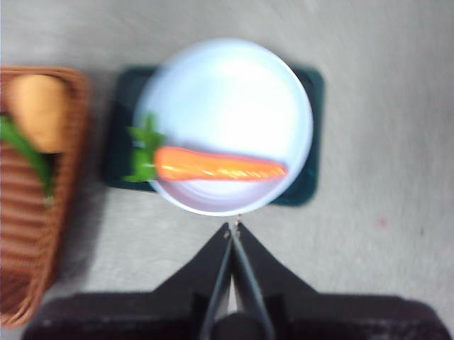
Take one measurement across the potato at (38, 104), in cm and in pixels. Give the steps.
Physical size ≈ 8.5 cm
Edges: (38, 75), (38, 150)
Apparent size = 150 - 75 = 75 px
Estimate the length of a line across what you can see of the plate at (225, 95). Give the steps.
Physical size ≈ 16.9 cm
Edges: (165, 143), (309, 103)
Apparent size = sqrt((309 - 165)^2 + (143 - 103)^2) = 149 px
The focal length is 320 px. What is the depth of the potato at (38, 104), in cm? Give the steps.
Depth = focal length * physical size / apparent size = 320 * 8.5 / 75 = 36.3 cm
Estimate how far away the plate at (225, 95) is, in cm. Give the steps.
Depth = focal length * physical size / apparent size = 320 * 16.9 / 149 = 36.3 cm
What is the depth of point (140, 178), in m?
0.35
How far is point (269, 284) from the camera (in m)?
0.08
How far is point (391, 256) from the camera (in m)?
0.32
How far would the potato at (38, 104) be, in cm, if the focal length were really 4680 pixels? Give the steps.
Depth = focal length * physical size / apparent size = 4680 * 8.5 / 75 = 530.4 cm
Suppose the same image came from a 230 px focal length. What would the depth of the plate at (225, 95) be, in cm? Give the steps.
Depth = focal length * physical size / apparent size = 230 * 16.9 / 149 = 26.1 cm
